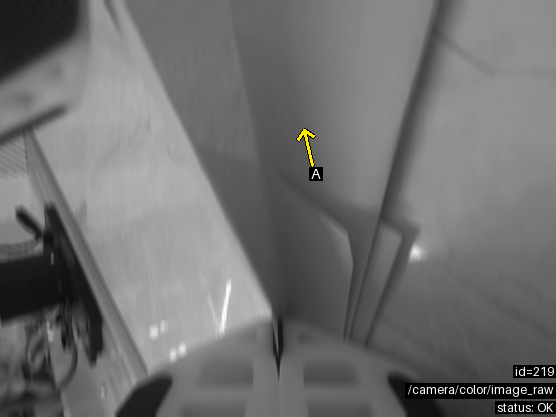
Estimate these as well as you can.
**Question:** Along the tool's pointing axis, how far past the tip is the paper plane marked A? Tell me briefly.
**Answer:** Roughly 0.007 metres ahead of the tips.

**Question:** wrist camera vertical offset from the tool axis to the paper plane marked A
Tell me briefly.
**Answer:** Moving 0.055 metres up aligns it.

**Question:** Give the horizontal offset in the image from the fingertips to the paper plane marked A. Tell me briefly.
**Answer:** Roughly 0.005 metres right for the paper plane marked A.

